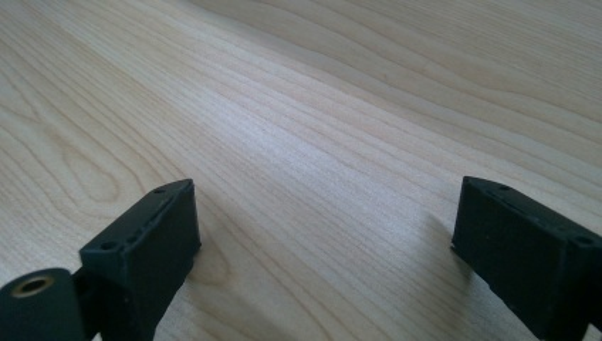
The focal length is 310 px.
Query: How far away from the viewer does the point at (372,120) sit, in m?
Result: It's about 0.123 m away.
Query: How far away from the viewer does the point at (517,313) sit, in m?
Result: It's about 0.066 m away.
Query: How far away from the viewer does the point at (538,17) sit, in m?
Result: It's about 0.154 m away.
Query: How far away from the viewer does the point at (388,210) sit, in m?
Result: It's about 0.105 m away.
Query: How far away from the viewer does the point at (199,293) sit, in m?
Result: It's about 0.092 m away.
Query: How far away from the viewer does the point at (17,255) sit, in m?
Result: It's about 0.096 m away.
